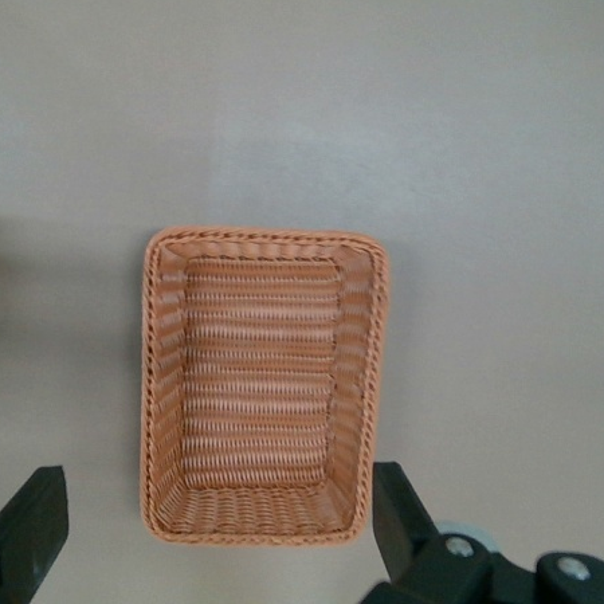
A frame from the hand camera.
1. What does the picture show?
An empty orange-brown woven basket sits on a plain grey surface, with black gripper parts at the bottom corners.
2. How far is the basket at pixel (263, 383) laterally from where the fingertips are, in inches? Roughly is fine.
1 inch to the right
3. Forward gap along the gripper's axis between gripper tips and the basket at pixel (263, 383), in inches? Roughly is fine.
17 inches
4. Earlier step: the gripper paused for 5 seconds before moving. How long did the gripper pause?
5 seconds
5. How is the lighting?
Soft and fairly even
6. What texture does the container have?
Woven, like wicker
